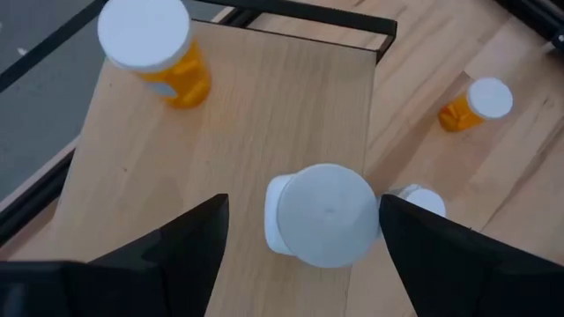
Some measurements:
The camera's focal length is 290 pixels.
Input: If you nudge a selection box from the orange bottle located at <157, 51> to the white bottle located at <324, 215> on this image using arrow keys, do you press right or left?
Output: Right
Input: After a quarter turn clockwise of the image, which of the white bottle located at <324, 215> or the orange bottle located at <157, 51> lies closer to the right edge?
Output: The orange bottle
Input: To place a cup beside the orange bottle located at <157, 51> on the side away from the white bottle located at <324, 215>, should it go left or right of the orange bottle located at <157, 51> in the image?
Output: Left
